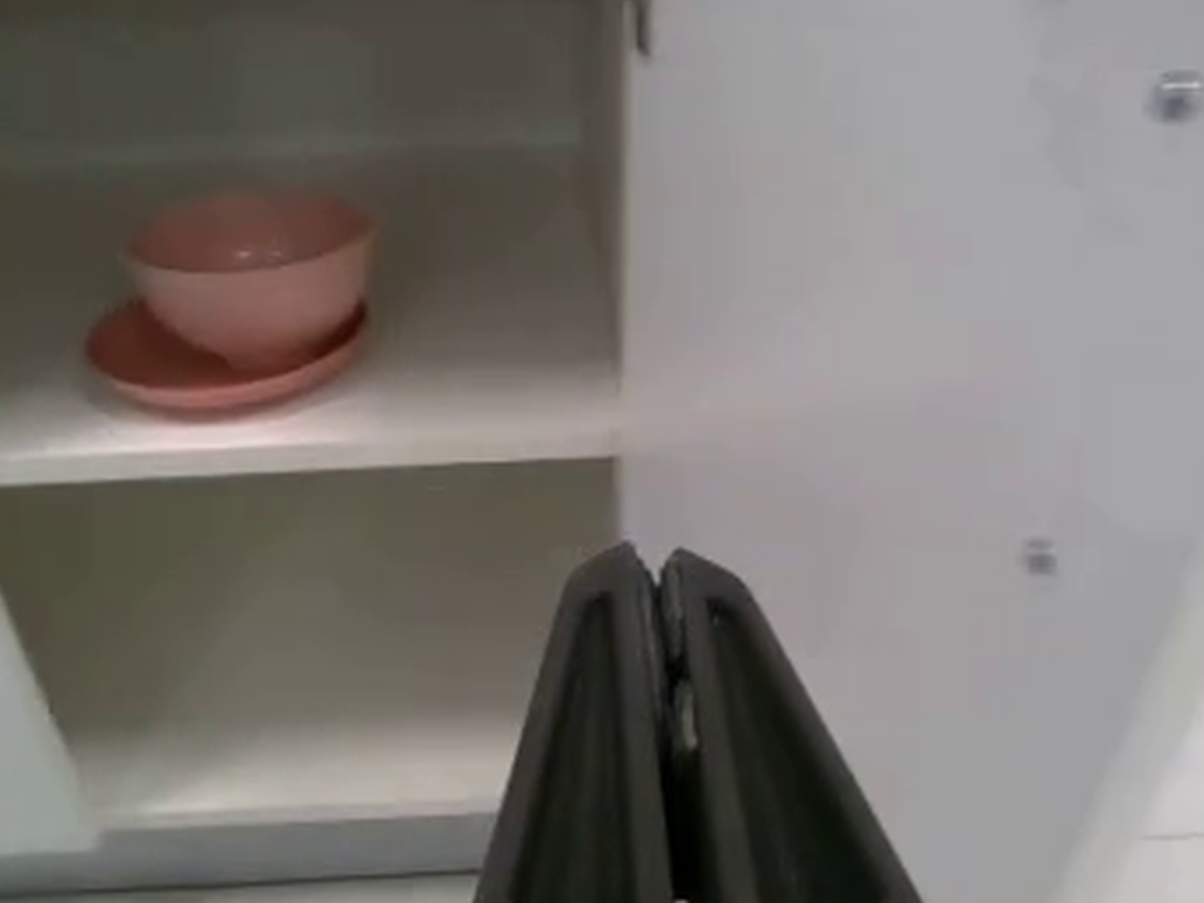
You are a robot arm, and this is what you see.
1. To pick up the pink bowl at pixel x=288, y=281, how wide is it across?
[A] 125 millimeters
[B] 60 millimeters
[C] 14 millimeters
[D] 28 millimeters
A
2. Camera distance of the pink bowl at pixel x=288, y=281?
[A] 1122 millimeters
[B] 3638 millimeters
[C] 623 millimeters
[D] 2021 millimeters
C
